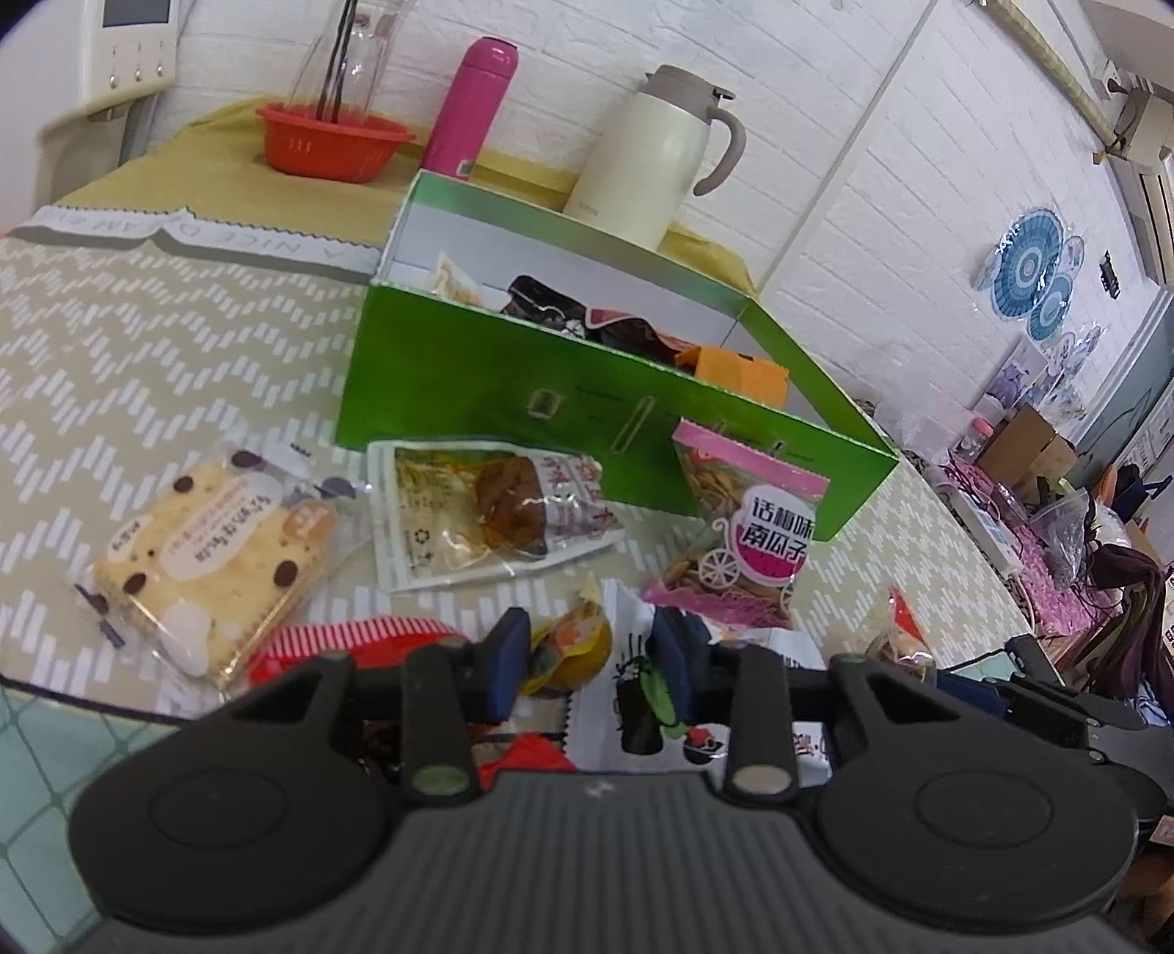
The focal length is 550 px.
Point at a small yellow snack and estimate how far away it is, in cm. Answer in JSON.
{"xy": [577, 650], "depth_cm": 14.1}
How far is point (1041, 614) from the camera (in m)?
0.725
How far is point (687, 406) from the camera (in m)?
0.216
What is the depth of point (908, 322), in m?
0.994
